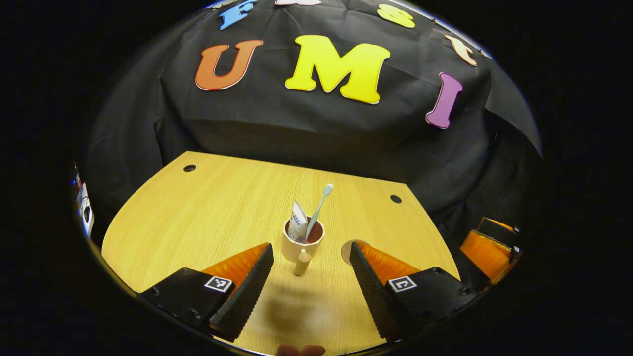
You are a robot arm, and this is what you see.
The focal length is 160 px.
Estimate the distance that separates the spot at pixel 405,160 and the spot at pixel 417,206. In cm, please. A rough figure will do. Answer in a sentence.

The Euclidean distance from the spot at pixel 405,160 to the spot at pixel 417,206 measures 22 cm.

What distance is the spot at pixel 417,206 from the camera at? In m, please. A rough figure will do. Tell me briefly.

The spot at pixel 417,206 sits 0.53 m from the camera.

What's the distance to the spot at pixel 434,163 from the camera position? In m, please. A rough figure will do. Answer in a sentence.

Relative to the camera, the spot at pixel 434,163 sits at a depth of 0.55 m.

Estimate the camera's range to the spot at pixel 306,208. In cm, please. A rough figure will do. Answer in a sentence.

The spot at pixel 306,208 is at a depth of 42 cm.

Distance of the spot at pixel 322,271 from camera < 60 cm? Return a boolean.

true

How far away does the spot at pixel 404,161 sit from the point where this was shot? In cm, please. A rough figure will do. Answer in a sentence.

Looking through the camera, the spot at pixel 404,161 is about 59 cm away.

